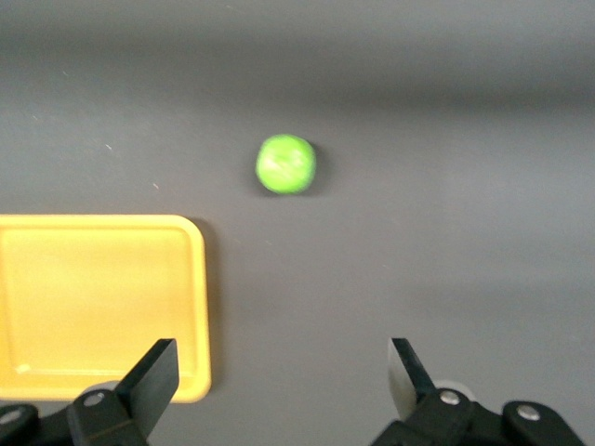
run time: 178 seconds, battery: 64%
Please tell me the depth of the spot at (285, 163) as seen from the camera. Report lengths in inches. Digits only.
16.3
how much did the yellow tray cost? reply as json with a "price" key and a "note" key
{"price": null, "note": "can't tell the price from a photo"}
Compute the depth of the tray at (93, 298) in camera coordinates. Report lengths in inches. Digits only.
20.2
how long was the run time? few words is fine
178 seconds
Which sits in front relative to the camera, the spot at (90, 360) or the spot at (409, 83)?
spot at (409, 83)
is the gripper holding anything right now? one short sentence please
no, there's nothing between its fingers.
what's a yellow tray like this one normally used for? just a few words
holding or carrying small items
